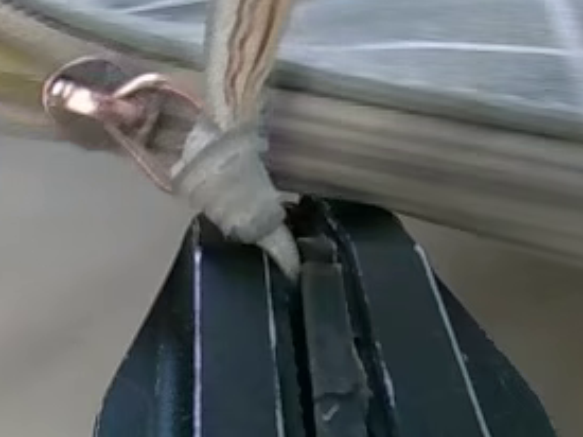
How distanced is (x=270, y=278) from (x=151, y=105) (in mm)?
20

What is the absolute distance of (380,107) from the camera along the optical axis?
3.21 inches

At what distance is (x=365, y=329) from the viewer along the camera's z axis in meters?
0.069

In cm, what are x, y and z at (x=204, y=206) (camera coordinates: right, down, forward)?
(-0.8, -0.1, 7.5)

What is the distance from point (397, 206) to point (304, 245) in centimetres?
1.2

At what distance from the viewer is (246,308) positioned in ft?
0.225

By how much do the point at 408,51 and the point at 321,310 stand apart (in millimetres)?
35

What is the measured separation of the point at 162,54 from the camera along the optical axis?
0.078 metres

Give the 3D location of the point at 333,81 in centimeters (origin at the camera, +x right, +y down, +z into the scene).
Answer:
(0.4, -1.3, 8.0)

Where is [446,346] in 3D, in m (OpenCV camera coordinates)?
(0.012, 0.010, 0.069)

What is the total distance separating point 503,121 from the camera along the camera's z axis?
8.2 cm

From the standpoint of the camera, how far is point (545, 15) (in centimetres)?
10.8

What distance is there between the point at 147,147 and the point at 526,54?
0.043 meters

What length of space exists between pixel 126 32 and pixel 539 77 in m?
0.042

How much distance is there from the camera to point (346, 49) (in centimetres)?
9.0

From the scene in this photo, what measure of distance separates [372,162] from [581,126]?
2.0 centimetres

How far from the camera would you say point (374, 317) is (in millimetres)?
69

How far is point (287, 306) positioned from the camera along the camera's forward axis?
71mm
